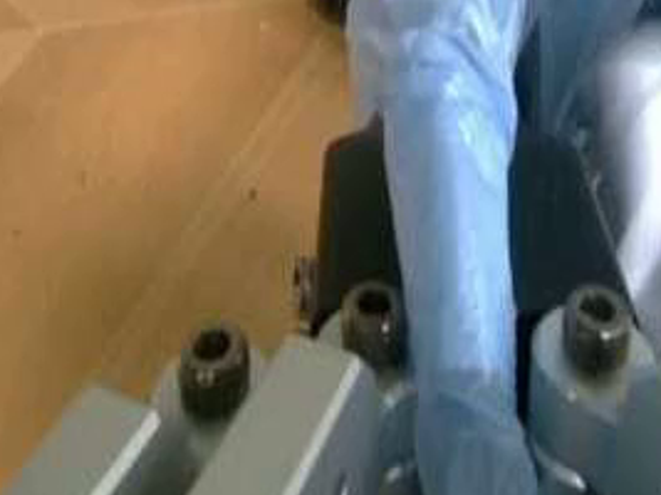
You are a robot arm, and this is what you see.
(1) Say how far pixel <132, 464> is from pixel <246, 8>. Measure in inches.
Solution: 17.9 inches
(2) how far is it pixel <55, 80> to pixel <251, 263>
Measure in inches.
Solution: 6.0 inches
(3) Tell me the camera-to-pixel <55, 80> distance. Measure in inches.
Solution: 19.4 inches
